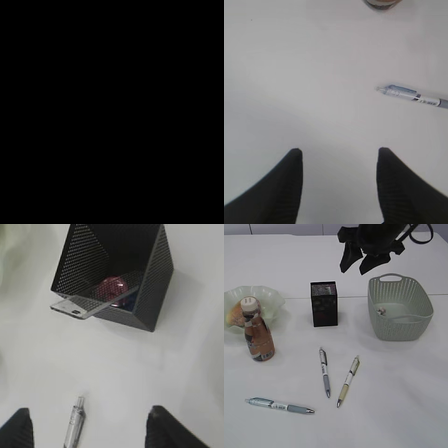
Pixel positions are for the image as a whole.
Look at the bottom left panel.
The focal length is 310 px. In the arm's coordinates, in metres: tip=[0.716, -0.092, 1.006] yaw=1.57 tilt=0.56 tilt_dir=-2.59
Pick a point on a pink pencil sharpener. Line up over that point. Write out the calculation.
Pink pencil sharpener: at (109, 286)
Spot straight below the gripper: (146, 383)
Offset right in the picture ≈ -0.032 m
Offset up in the picture ≈ 0.098 m
Picture right, in the arm's axes = (cos(yaw), sin(yaw)) = (cos(1.57), sin(1.57)) = (0.001, 1.000)
Picture up, in the arm's axes = (-sin(yaw), cos(yaw)) = (-1.000, 0.001)
Move = offset right × picture right + offset up × picture up = -0.032 × (0.001, 1.000) + 0.098 × (-1.000, 0.001) = (-0.098, -0.032) m
Goal = tip + move = (0.716, -0.092) + (-0.098, -0.032) = (0.618, -0.124) m
Length of the move = √((-0.098)² + (-0.032)²) = 0.103 m
Lined up before moving (within 0.02 m)? 0.103 ≥ 0.02, so no
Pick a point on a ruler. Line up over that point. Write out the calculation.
Ruler: at (88, 305)
Spot straight below the gripper: (146, 383)
Offset right in the picture ≈ -0.026 m
Offset up in the picture ≈ 0.062 m
Picture right, in the arm's axes = (cos(yaw), sin(yaw)) = (cos(1.57), sin(1.57)) = (0.001, 1.000)
Picture up, in the arm's axes = (-sin(yaw), cos(yaw)) = (-1.000, 0.001)
Move = offset right × picture right + offset up × picture up = -0.026 × (0.001, 1.000) + 0.062 × (-1.000, 0.001) = (-0.062, -0.026) m
Goal = tip + move = (0.716, -0.092) + (-0.062, -0.026) = (0.654, -0.118) m
Length of the move = √((-0.062)² + (-0.026)²) = 0.067 m
Lined up before moving (within 0.02 m)? 0.067 ≥ 0.02, so no
